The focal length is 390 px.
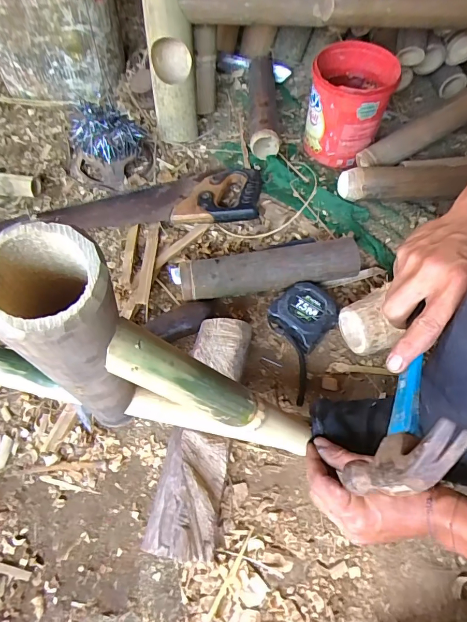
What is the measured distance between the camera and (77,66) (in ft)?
2.442

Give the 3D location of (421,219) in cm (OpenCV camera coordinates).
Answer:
(31.9, -15.5, 66.9)

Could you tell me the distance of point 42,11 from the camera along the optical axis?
25.83 inches

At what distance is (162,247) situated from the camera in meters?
0.637

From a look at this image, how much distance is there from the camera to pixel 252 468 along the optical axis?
18.69 inches

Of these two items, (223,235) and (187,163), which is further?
(187,163)

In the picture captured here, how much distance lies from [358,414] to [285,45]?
81.0 centimetres

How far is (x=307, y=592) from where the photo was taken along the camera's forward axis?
41.2 cm

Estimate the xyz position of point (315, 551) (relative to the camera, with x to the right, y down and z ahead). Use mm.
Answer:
(90, 264, 431)

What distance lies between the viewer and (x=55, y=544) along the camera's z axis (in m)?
0.430

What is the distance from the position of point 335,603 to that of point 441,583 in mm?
120

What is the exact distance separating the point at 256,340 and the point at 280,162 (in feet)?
1.108

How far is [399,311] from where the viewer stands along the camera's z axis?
0.337 metres

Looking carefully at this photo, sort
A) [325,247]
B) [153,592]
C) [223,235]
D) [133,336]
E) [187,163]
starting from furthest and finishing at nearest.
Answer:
[187,163]
[223,235]
[325,247]
[153,592]
[133,336]

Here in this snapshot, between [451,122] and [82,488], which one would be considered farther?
[451,122]

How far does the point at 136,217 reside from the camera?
656 mm

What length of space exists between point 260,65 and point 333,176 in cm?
28.3

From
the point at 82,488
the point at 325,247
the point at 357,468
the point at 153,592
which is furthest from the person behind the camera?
the point at 325,247

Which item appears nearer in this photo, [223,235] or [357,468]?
[357,468]

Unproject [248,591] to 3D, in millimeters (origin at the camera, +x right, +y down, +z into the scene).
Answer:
(15, 290, 406)

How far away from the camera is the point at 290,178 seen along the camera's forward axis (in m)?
0.687

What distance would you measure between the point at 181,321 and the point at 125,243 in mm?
187

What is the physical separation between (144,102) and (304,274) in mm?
505
